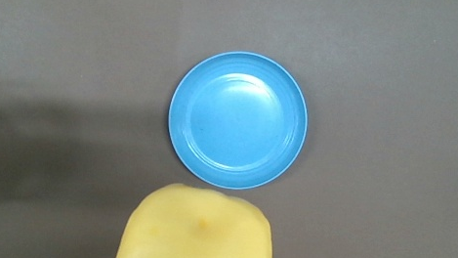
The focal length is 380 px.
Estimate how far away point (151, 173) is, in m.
0.575
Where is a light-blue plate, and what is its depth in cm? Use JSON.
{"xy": [238, 110], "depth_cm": 55.4}
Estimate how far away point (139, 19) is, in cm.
53.6
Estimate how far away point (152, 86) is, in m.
0.553
